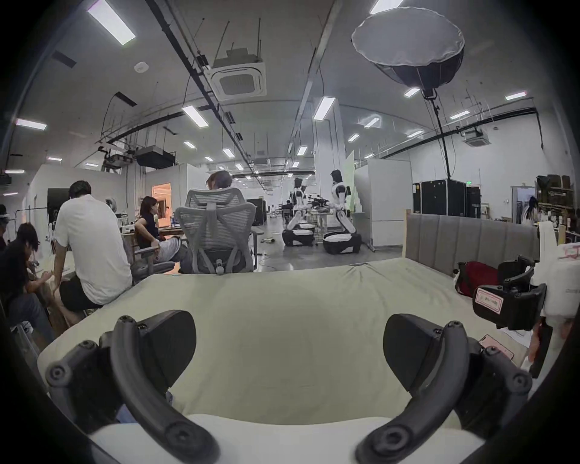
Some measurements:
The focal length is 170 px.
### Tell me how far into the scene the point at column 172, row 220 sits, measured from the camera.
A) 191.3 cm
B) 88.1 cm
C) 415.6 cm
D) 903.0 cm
A

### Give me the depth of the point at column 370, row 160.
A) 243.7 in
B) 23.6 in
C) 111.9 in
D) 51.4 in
C

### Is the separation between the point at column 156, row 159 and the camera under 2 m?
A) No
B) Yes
A

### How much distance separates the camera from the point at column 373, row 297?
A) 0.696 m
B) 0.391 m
A

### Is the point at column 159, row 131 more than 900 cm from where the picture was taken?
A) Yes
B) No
B

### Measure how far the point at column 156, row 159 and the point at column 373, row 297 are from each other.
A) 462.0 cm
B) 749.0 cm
B

